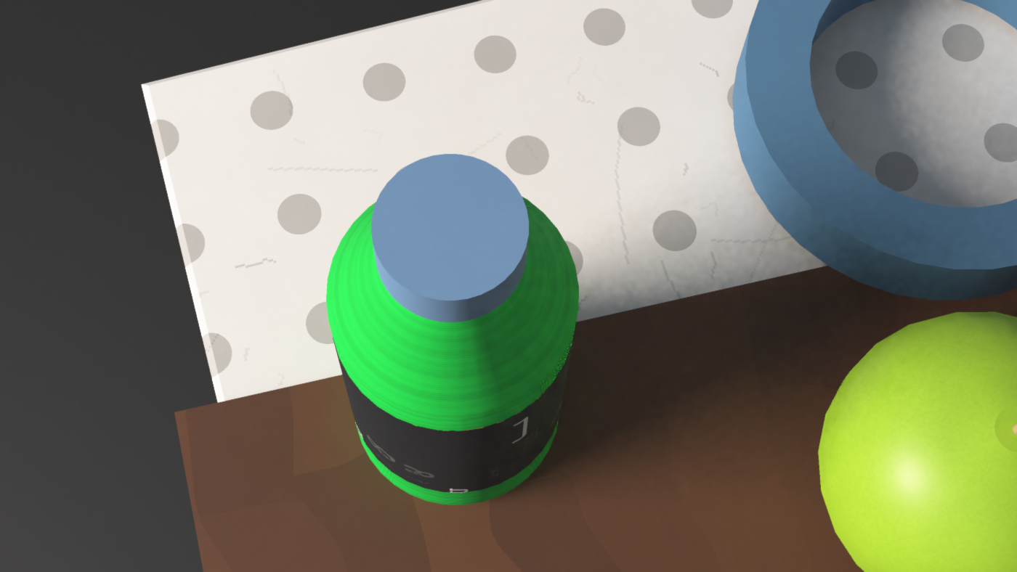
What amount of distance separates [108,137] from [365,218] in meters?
0.809

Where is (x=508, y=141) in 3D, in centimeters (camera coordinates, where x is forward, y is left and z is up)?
(46.6, 0.0, 4.0)

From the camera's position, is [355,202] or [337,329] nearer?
[337,329]

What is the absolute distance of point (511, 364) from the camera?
34.1 cm

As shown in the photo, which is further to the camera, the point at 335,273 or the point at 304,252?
the point at 304,252

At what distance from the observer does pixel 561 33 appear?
18.82 inches

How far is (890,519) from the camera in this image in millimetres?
376

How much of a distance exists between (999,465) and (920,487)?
18 mm

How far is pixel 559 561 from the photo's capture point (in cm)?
42.5

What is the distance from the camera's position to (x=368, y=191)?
461 mm

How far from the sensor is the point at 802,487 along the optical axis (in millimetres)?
432

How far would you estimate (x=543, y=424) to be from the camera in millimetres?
390

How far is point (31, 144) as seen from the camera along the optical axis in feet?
3.674

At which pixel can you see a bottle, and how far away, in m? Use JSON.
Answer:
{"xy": [453, 329], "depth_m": 0.330}

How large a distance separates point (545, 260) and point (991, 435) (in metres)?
0.108

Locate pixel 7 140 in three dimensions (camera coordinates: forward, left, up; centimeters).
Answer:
(112.0, 33.4, 9.7)

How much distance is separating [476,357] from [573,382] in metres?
0.108

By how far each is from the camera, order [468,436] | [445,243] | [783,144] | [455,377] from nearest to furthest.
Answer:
1. [445,243]
2. [455,377]
3. [468,436]
4. [783,144]
